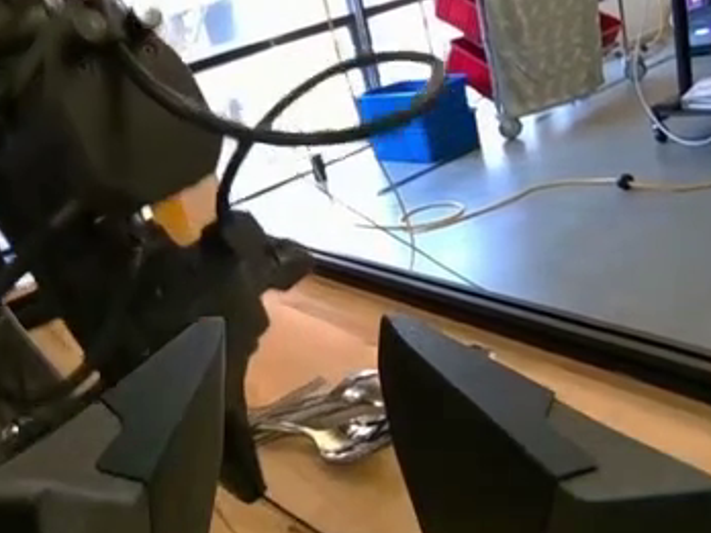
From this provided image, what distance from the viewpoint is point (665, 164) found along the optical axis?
308.1 cm

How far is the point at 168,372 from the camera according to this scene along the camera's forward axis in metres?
0.079

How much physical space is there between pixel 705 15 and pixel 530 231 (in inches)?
72.05

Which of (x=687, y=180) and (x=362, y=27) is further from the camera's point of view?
(x=362, y=27)

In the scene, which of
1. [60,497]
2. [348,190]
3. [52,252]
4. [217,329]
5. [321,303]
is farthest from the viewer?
[348,190]

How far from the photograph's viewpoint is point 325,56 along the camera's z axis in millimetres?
4011

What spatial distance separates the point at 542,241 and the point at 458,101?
1.421m

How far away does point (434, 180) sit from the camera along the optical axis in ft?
11.863

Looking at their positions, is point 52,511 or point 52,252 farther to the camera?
point 52,252

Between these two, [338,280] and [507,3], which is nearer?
[338,280]

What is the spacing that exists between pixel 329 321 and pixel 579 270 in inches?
78.45

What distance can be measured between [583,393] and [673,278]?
199.0 centimetres

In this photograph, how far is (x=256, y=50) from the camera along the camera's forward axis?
3796 millimetres

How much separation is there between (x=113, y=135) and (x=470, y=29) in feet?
12.353

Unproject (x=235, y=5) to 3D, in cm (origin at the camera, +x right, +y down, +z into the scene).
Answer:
(-68.7, -150.5, 368.0)

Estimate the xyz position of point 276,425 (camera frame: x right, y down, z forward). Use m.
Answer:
(-0.052, 0.103, 0.432)

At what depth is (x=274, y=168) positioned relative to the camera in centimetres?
391.1

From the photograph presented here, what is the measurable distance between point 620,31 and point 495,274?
6.588 ft

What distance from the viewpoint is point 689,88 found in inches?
140.94

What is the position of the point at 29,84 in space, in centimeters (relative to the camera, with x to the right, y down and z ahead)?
(-12.4, -6.9, 23.3)

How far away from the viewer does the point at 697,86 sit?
3.602 meters

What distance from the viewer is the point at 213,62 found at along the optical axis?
3711mm

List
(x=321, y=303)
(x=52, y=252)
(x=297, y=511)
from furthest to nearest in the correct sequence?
(x=321, y=303), (x=297, y=511), (x=52, y=252)
